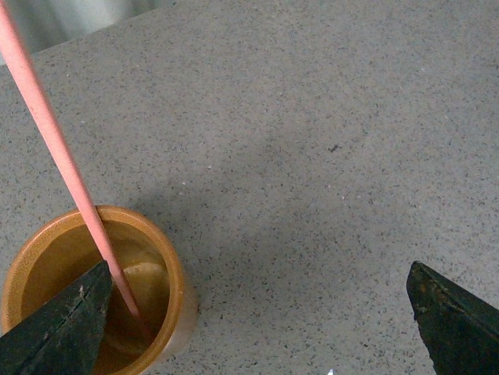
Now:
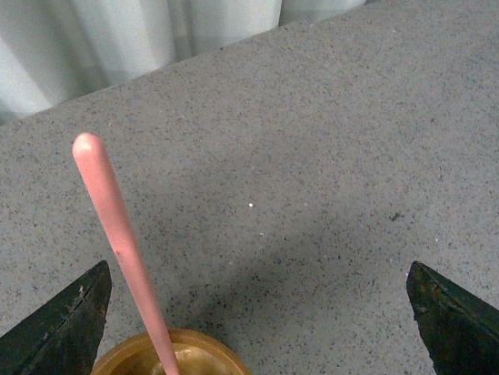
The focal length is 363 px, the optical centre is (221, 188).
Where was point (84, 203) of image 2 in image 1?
[44, 146]
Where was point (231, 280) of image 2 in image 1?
[181, 208]
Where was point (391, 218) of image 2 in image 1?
[330, 150]
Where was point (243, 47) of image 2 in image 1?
[194, 2]
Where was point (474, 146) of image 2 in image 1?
[409, 85]
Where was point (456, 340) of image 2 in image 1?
on the gripper
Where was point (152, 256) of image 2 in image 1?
[108, 190]
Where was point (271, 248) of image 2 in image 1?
[219, 179]
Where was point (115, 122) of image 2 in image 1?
[73, 73]
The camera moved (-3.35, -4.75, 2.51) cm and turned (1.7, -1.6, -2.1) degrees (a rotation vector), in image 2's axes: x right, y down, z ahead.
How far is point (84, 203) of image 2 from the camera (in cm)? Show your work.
Match in image 1: (44, 146)
Lens distortion: small
With the camera's turn undone = (44, 146) rotated by (-1.7, 1.6, 2.1) degrees = (58, 151)
Disparity in y = 151 - 203 = -52 px
Pixels from centre = 151 - 188 = -37 px
Depth = (focal length * move down - pixels from centre * move ahead) / disparity = (363 * (-4.75) - (-37) * 2.51) / (-52) = (-1724.25 - (-92.87)) / (-52) = -1631.38 / (-52) = 31.4 cm
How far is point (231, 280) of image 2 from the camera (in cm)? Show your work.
Match in image 1: (181, 208)
Lens distortion: small
With the camera's turn undone = (181, 208) rotated by (-1.7, 1.6, 2.1) degrees = (190, 217)
Disparity in y = 217 - 280 = -63 px
Pixels from centre = 217 - 188 = 29 px
Depth = (focal length * move down - pixels from centre * move ahead) / disparity = (363 * (-4.75) - 29 * 2.51) / (-63) = (-1724.25 - 72.79) / (-63) = -1797.04 / (-63) = 28.5 cm
